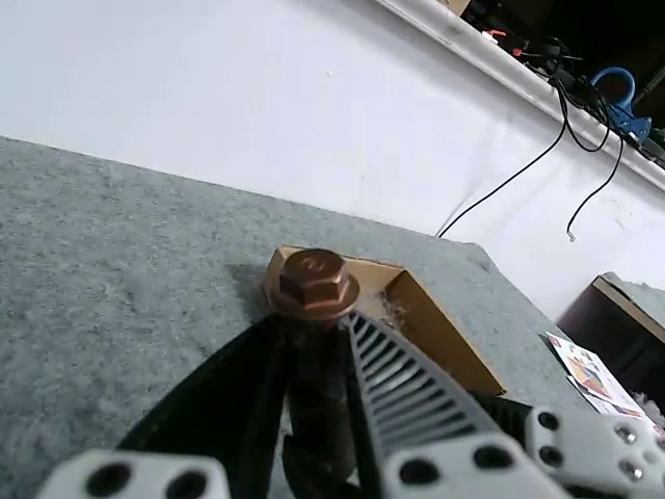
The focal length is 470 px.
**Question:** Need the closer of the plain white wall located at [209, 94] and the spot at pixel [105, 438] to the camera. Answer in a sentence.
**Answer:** In this photo, of the plain white wall located at [209, 94] and the spot at pixel [105, 438], the one closer to the camera is the spot at pixel [105, 438].

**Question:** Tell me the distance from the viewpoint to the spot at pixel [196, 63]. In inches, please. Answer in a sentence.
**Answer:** The distance from the camera to the spot at pixel [196, 63] is 16.4 in.

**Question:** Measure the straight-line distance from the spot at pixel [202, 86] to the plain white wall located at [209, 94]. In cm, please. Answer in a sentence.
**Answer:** The distance of the spot at pixel [202, 86] from the plain white wall located at [209, 94] is about 0.9 cm.

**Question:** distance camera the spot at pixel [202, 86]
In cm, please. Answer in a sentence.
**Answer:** The z-distance from the camera to the spot at pixel [202, 86] is 43.1 cm.

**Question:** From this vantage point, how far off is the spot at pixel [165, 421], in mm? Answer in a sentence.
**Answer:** Looking through the camera, the spot at pixel [165, 421] is about 90 mm away.

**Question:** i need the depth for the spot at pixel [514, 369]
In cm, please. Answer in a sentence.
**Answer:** From where the picture was taken, the spot at pixel [514, 369] is about 43.9 cm away.

